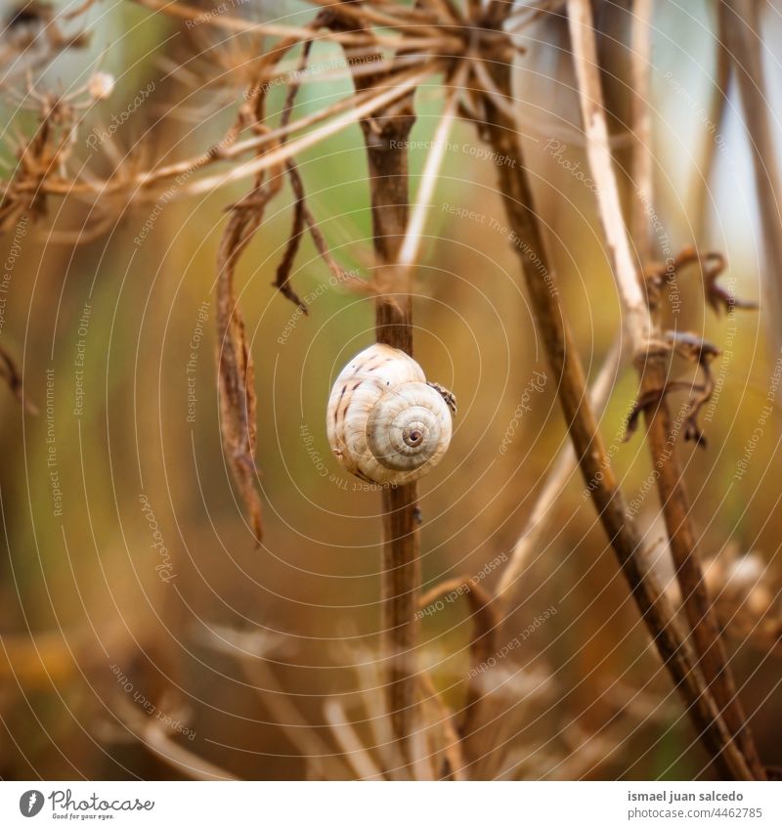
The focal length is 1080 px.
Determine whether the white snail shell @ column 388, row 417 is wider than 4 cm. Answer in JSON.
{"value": false}
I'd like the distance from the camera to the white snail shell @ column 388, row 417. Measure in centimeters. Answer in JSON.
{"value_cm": 12.1}
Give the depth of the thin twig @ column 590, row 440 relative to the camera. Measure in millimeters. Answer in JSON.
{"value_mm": 126}
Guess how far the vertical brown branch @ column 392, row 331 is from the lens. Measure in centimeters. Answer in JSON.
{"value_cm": 12.3}
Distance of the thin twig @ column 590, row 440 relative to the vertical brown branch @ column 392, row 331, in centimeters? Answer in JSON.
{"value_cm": 2.7}
